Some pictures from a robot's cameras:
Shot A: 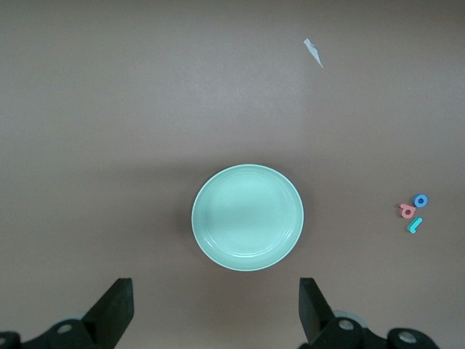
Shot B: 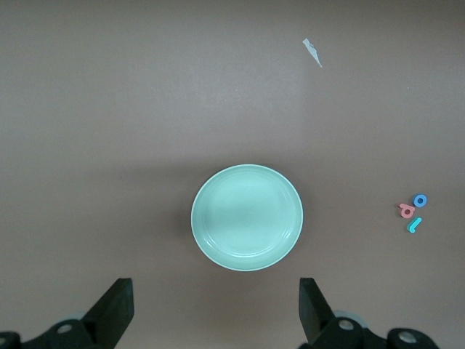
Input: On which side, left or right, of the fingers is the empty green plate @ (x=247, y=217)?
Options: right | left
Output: right
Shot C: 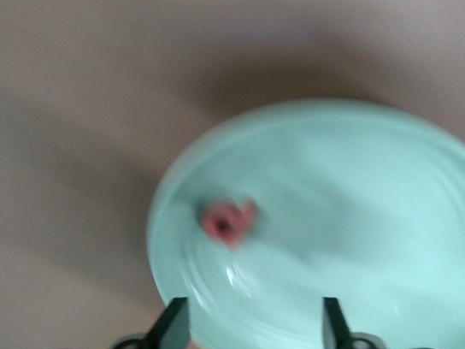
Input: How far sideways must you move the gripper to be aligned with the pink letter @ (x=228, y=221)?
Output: 0.017 meters left
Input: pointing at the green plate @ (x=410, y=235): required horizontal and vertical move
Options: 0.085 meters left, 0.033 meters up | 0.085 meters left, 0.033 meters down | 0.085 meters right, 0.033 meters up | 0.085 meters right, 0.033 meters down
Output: 0.085 meters right, 0.033 meters up
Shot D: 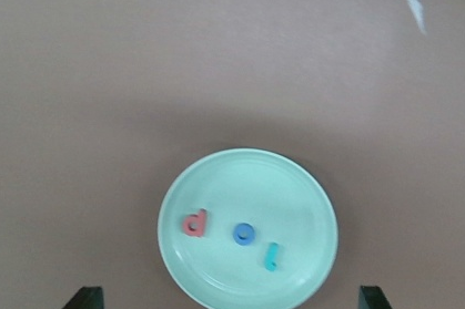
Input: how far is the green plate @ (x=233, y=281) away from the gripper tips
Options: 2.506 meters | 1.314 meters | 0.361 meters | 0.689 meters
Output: 0.361 meters
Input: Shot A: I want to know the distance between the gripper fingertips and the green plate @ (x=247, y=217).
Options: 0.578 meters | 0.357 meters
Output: 0.357 meters
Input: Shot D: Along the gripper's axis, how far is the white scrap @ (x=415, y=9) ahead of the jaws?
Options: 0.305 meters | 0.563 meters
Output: 0.305 meters
